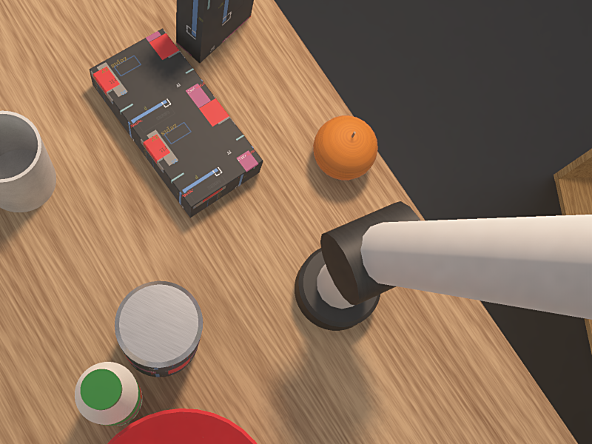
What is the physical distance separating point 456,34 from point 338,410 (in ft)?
4.786

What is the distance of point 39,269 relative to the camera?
0.723m

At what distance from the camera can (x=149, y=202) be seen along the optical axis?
0.760 metres

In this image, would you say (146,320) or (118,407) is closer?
(118,407)

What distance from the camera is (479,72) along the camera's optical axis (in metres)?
1.938

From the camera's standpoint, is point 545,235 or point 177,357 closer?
point 545,235

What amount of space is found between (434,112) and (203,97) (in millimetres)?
1215

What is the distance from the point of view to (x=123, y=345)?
0.611 metres

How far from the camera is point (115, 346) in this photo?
715 millimetres

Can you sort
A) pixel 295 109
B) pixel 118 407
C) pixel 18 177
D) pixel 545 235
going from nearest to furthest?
1. pixel 545 235
2. pixel 118 407
3. pixel 18 177
4. pixel 295 109

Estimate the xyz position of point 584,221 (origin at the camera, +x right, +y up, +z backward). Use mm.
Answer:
(132, 0, -335)

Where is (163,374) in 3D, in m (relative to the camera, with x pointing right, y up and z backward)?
(-0.124, -0.143, -0.686)

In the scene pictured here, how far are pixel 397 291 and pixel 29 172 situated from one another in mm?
386

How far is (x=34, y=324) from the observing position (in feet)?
2.324

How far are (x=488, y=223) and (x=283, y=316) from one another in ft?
1.207

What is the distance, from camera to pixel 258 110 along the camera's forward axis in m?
0.810

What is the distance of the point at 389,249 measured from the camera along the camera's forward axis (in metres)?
0.520
